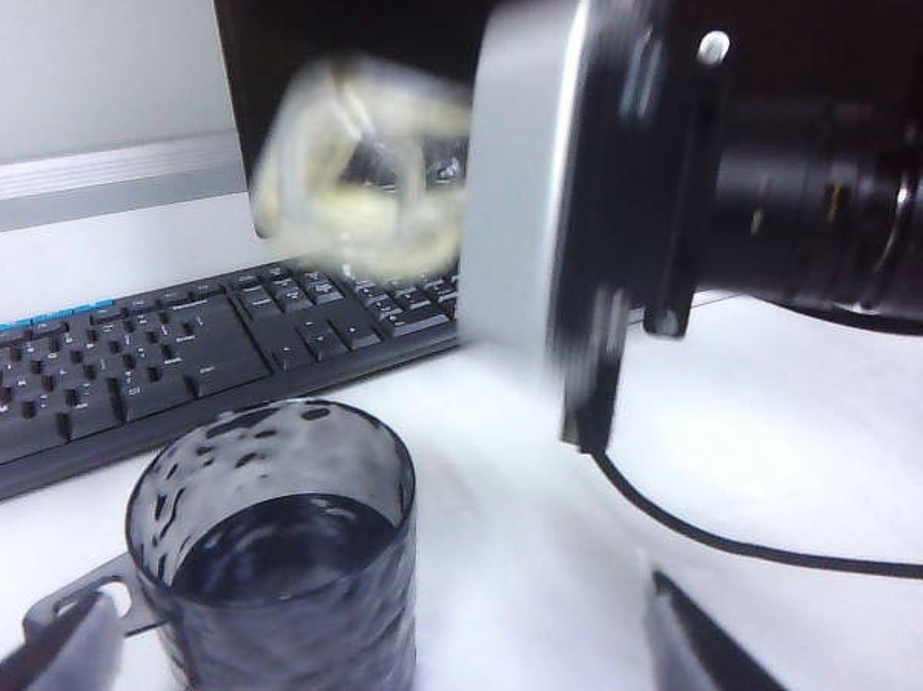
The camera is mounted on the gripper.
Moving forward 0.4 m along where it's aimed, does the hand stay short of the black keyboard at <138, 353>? no
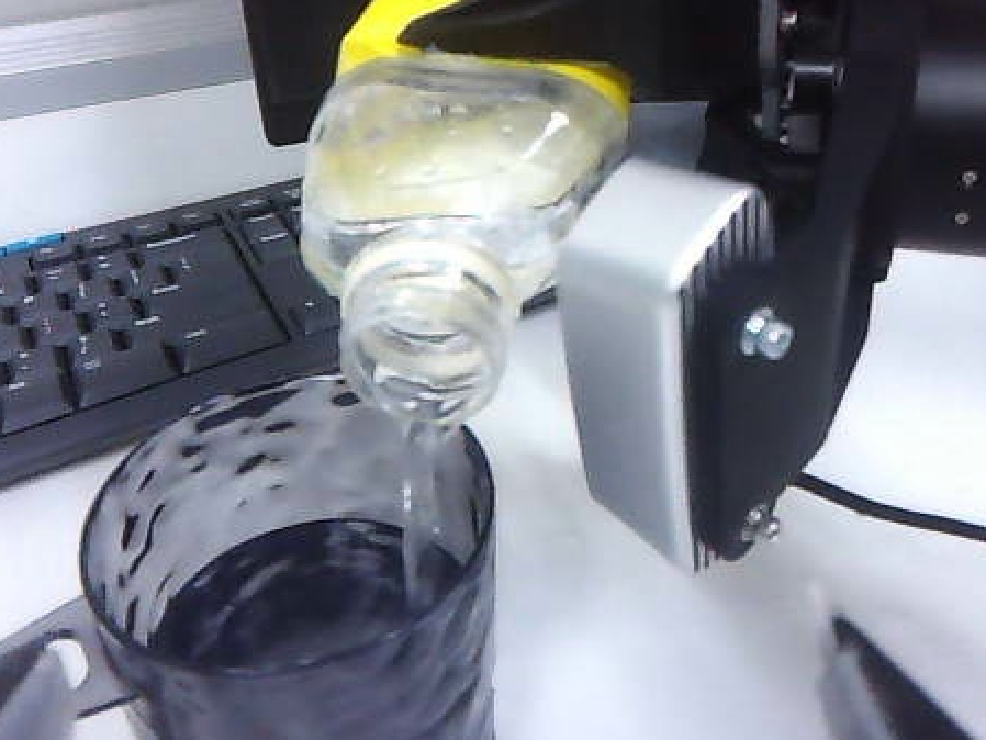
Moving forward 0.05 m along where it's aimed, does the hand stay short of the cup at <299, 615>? yes
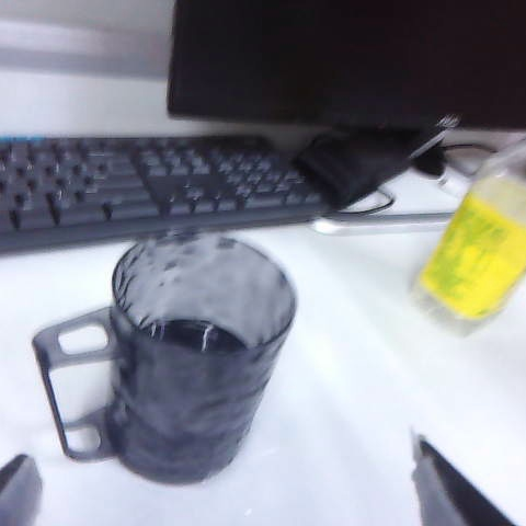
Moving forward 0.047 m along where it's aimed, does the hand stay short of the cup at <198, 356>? yes
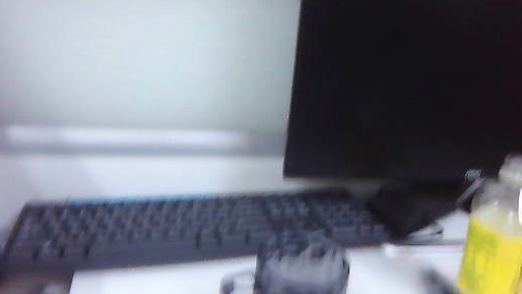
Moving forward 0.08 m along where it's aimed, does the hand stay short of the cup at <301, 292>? yes
